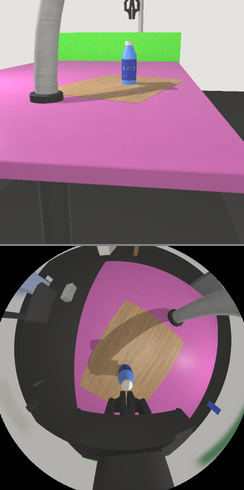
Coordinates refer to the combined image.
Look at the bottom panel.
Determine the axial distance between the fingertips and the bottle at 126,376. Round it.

0.10 m.

